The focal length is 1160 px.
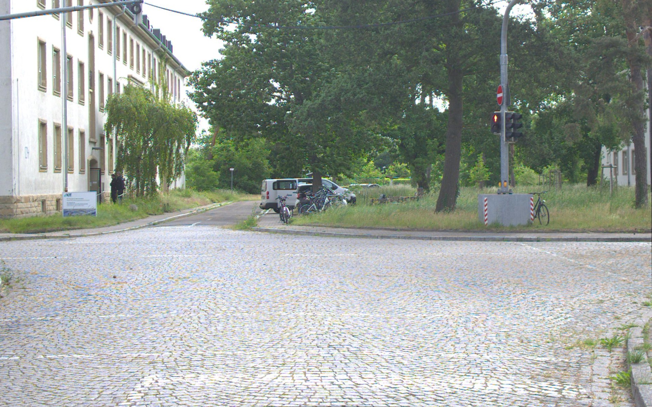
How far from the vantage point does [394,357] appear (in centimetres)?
1022

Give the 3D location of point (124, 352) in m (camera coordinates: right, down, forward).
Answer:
(-1.82, 1.40, 10.65)

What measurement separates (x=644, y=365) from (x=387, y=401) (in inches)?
90.8

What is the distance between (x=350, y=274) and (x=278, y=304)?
16.0 feet

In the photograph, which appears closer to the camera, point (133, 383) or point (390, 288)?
point (133, 383)

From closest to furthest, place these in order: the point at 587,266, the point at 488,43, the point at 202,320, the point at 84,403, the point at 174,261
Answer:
1. the point at 84,403
2. the point at 202,320
3. the point at 587,266
4. the point at 174,261
5. the point at 488,43

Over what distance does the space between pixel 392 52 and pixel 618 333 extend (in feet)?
101

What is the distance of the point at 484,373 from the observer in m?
9.54

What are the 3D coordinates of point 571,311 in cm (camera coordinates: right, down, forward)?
(301, 135, 1415)

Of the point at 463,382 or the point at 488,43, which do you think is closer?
the point at 463,382

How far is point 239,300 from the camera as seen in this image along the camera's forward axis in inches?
586

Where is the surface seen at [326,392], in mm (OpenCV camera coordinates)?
(18, 1419, 8602)

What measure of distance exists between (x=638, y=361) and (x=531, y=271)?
9.60 m

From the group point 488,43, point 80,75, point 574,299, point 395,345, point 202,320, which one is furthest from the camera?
point 80,75

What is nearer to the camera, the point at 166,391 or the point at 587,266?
the point at 166,391

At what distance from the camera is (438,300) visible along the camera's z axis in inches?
595

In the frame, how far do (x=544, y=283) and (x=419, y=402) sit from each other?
9.87 m

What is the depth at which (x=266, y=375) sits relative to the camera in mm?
9230

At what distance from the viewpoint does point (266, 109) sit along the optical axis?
53.5 meters

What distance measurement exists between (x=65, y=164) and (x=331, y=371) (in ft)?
146

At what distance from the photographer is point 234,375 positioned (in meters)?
9.19

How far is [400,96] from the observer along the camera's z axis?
37924 millimetres

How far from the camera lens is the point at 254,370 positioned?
31.3 feet
